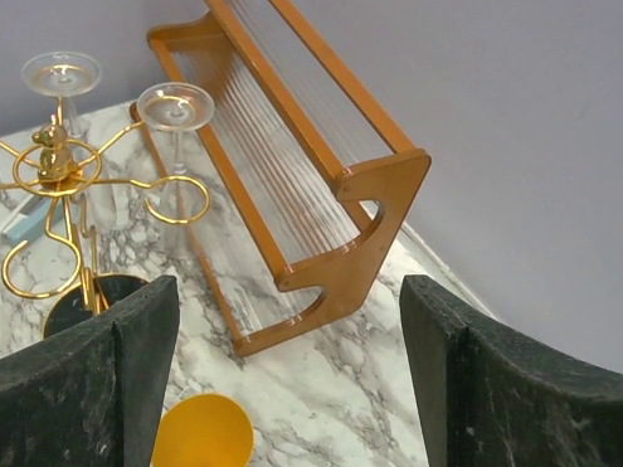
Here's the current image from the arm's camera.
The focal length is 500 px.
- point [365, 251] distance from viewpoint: 566 mm
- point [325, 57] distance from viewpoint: 568 mm
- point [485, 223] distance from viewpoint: 702 mm
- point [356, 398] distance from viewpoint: 630 mm
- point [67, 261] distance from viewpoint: 681 mm
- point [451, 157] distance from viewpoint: 704 mm
